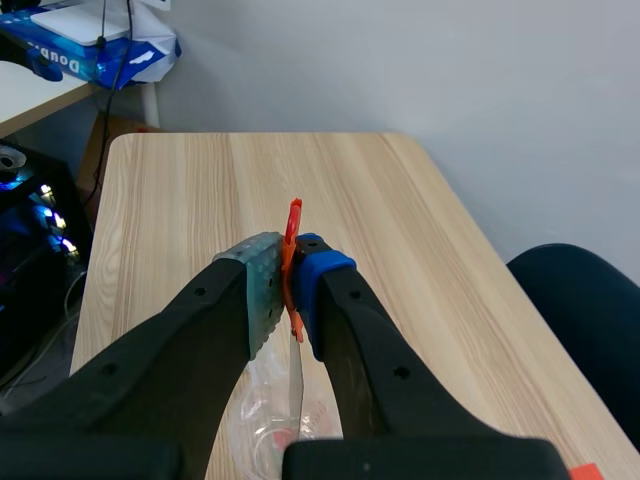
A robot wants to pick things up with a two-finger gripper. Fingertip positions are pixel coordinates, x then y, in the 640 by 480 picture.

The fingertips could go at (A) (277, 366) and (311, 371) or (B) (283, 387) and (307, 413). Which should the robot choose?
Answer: A

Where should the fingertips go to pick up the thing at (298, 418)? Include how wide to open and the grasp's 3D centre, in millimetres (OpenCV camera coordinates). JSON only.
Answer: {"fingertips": [[279, 410], [309, 391]], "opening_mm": 37, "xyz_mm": [-32, 168, 404]}

